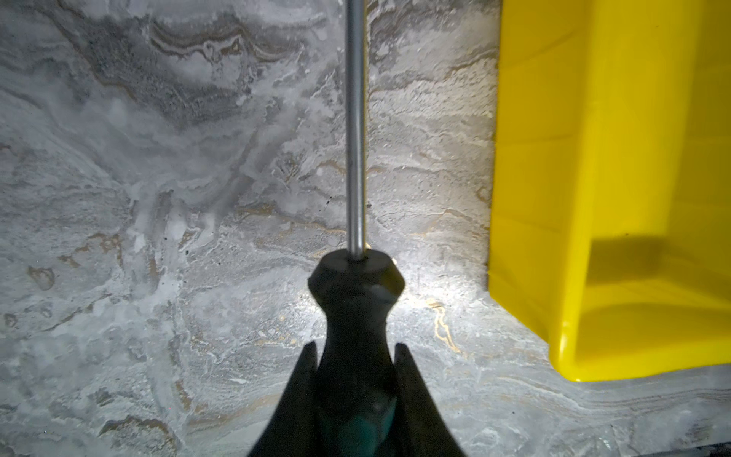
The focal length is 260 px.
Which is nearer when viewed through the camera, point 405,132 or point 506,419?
point 405,132

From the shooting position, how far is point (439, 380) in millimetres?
210

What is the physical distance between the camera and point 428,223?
0.615 feet

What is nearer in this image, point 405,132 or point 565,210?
point 565,210

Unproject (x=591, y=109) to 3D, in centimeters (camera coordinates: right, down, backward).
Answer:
(10.0, -4.4, -11.1)

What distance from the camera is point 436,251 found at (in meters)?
0.19

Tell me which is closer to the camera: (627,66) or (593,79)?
(593,79)

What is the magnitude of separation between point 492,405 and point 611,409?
0.12 metres

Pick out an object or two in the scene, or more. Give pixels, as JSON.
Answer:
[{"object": "screwdriver", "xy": [355, 198]}]

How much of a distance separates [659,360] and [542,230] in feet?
0.30

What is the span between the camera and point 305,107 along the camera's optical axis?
0.545 ft

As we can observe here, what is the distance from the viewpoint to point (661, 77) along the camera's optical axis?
0.19 meters

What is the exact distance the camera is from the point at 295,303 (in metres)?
0.18

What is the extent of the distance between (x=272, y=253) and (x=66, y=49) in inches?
6.24

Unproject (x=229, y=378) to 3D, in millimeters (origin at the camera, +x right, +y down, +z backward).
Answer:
(-96, 109, -186)

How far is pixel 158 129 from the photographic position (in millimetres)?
157

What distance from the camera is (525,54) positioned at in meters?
0.15

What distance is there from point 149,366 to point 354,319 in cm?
19.3
